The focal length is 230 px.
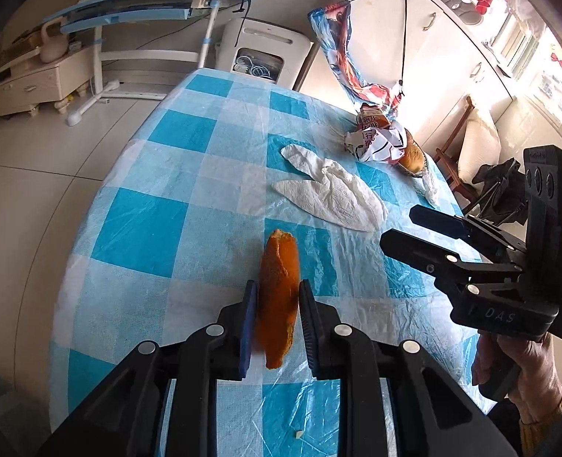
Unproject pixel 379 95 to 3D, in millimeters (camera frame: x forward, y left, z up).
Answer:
(816, -442, 588)

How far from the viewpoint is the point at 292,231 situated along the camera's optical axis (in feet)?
0.549

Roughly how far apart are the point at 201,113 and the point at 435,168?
1.429ft

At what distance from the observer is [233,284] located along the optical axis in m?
0.130

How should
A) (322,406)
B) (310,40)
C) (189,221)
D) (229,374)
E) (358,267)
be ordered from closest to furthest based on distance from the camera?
(229,374), (322,406), (189,221), (358,267), (310,40)

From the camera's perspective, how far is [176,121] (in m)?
0.188

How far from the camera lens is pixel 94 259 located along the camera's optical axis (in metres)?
0.101

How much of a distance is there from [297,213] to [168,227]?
98mm

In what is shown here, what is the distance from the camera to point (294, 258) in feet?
0.401

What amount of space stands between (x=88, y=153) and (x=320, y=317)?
0.964 metres

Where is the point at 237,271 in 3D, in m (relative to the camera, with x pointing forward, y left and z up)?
(0.135, 0.027, -0.026)

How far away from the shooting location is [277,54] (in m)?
0.726

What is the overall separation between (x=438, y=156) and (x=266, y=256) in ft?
4.573

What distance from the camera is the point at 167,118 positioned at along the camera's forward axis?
186mm

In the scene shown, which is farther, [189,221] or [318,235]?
[318,235]

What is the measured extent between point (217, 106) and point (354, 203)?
18.4 cm

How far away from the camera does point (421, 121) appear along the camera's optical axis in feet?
3.137

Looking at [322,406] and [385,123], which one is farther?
[385,123]

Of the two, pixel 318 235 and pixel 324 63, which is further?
pixel 324 63

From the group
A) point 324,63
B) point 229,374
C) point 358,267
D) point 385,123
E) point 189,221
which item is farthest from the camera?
point 324,63

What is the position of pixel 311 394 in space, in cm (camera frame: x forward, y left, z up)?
(10.7, -1.9, -9.7)

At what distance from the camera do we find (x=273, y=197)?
0.586ft

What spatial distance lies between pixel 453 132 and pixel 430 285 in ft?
4.185
